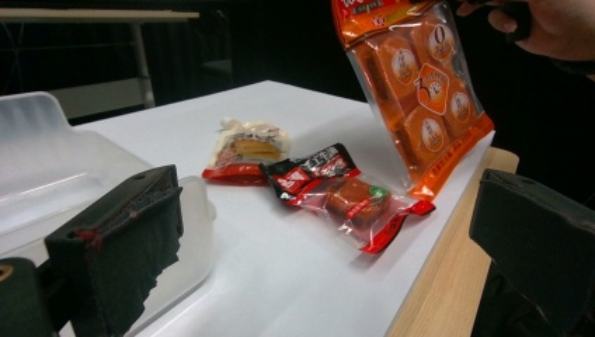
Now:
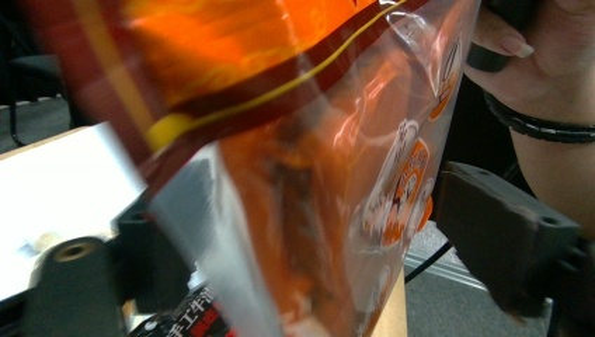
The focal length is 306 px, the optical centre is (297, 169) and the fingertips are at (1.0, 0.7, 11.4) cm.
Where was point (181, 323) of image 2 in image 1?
[311, 162]
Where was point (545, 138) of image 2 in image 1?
out of view
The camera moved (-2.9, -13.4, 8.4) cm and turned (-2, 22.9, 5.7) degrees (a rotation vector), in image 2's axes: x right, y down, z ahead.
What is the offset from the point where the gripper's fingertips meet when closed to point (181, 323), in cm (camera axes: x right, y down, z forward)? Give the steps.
Match in image 1: (311, 162)
Lens distortion: small
With the camera's turn undone = (311, 162) rotated by (2, -22.9, -5.7) degrees = (183, 155)
Disparity in y = 155 - 323 = -168 px
Pixels from centre = 155 - 169 = -14 px
Depth = (focal length · move down - pixels from centre · move ahead) / disparity = (306 · (-13.4) - (-14) · 8.4) / (-168) = (-4100.4 - (-117.6)) / (-168) = -3982.8 / (-168) = 23.7 cm
Right of the camera ≈ -9.1 cm
Down from the camera ≈ 12.1 cm
Offset = (right, down, depth) - fingertips = (-9.1, 12.1, 23.7) - (1.0, 0.7, 11.4) = (-10.1, 11.4, 12.3) cm
Between the fingers? no
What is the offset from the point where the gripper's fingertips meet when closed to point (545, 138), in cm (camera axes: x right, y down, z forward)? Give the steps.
Match in image 1: out of view, so can't triangulate
Estimated depth ≈ 24.5 cm
Right of the camera ≈ 20.1 cm
Down from the camera ≈ -2.5 cm
Offset = (right, down, depth) - fingertips = (20.1, -2.5, 24.5) - (1.0, 0.7, 11.4) = (19.1, -3.2, 13.1) cm
Between the fingers? no
